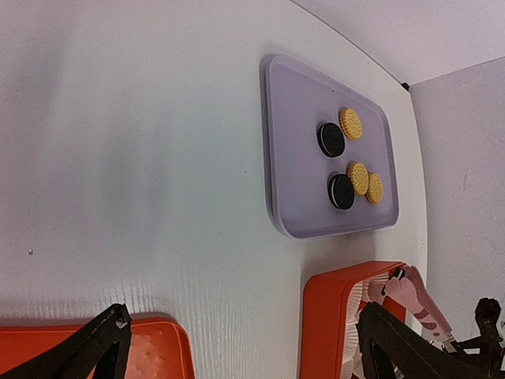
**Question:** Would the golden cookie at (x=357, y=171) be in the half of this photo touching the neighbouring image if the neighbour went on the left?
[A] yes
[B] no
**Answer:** B

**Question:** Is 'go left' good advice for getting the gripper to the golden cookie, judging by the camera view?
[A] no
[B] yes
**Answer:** A

